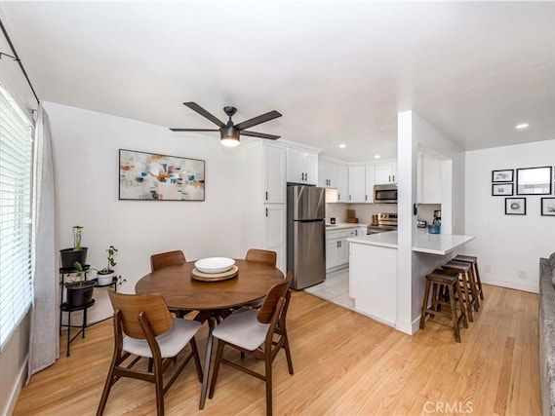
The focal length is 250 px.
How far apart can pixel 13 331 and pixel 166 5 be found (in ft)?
7.27

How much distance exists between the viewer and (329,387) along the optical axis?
5.97 ft

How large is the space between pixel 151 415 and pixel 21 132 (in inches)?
89.7

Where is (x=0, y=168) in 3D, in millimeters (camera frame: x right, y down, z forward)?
(-1702, -245, 1526)

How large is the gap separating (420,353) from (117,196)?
3.51 m

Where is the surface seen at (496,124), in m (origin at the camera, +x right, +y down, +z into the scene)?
(2.62, -1.00, 2.92)

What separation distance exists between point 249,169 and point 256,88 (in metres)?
1.72

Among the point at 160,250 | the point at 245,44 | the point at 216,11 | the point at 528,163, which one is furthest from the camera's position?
the point at 528,163

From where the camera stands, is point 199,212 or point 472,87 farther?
point 199,212

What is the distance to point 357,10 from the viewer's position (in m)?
1.24

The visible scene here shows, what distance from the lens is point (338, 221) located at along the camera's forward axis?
19.2 feet

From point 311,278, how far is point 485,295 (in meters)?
2.54

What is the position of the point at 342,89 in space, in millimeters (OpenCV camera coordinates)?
(556, -1010, 2089)

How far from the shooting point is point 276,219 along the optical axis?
3.71 m

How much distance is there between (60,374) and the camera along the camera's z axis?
1953mm

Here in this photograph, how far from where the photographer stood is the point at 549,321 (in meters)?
1.49

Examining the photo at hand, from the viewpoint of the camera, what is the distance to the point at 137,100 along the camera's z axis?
2.38 metres

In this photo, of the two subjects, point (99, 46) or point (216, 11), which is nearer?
point (216, 11)

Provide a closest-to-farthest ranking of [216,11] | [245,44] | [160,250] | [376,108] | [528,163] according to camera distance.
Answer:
[216,11] < [245,44] < [376,108] < [160,250] < [528,163]

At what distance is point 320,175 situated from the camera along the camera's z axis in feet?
16.3

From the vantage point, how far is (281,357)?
2181mm

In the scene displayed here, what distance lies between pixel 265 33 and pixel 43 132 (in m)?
1.98
